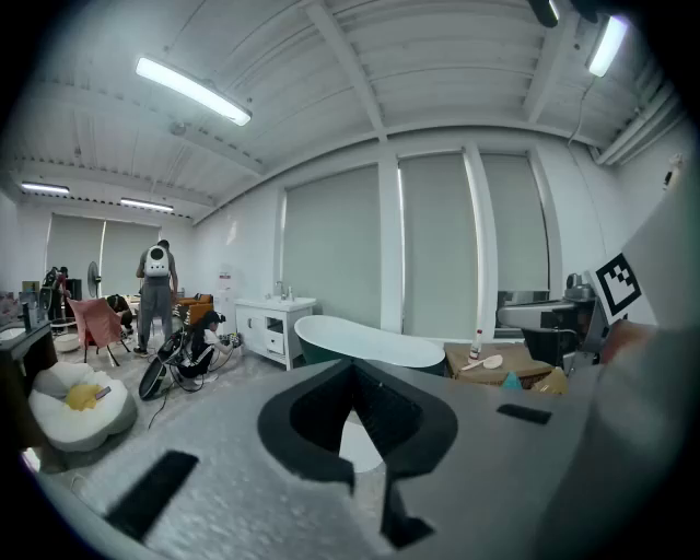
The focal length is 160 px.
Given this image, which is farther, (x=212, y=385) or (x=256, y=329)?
(x=256, y=329)

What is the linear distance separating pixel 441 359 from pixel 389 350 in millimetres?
569

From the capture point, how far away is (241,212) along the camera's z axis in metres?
2.766

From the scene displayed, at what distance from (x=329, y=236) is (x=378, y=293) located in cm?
96.5

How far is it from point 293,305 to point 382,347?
38.77 inches

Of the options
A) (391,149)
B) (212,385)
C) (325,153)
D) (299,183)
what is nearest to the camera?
(212,385)

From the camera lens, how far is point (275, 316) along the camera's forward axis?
5.330ft

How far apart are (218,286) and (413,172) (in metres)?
3.468

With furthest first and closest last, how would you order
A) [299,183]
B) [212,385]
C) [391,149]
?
[299,183]
[391,149]
[212,385]

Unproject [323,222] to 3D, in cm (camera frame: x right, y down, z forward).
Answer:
(-36.9, -76.5, 214.4)

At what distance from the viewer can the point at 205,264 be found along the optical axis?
347.4 cm

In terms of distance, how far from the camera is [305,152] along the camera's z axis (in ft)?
6.308

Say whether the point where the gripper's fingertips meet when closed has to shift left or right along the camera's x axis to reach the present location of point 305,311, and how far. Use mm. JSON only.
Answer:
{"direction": "left", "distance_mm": 528}

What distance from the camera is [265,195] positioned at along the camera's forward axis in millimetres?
2457

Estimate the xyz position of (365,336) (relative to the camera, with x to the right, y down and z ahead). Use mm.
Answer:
(157, 588, 1641)

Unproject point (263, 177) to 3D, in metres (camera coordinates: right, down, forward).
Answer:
(-1.429, -1.662, 2.267)

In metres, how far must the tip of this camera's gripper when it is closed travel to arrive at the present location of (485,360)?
1.203

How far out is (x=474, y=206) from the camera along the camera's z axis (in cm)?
142.7

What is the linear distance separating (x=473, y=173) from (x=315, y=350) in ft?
7.419

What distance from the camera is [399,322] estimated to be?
5.266 feet

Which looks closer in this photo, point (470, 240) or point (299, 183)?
point (470, 240)

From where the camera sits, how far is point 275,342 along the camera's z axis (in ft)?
5.339

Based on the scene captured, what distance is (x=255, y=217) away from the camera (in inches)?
100.26

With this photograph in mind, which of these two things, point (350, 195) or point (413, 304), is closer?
point (413, 304)

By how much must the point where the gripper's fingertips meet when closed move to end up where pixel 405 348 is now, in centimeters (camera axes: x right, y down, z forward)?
(49.9, 59.0, 131.8)

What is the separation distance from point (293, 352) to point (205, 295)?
3.263 meters

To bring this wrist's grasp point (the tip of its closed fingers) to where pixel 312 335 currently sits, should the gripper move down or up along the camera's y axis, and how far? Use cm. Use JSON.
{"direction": "down", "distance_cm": 49.5}
